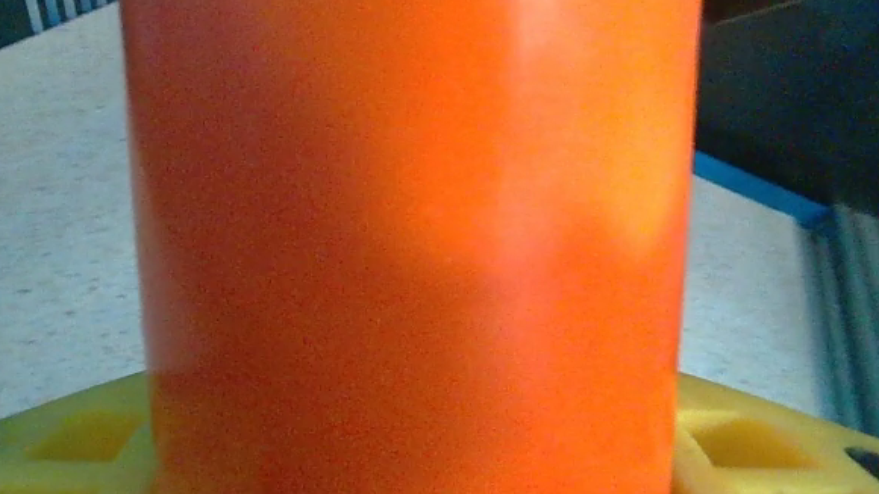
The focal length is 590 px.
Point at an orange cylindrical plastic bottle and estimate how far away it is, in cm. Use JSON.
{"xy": [409, 18], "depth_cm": 4.1}
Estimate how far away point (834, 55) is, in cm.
53.3
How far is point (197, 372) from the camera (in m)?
0.05
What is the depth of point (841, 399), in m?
0.42
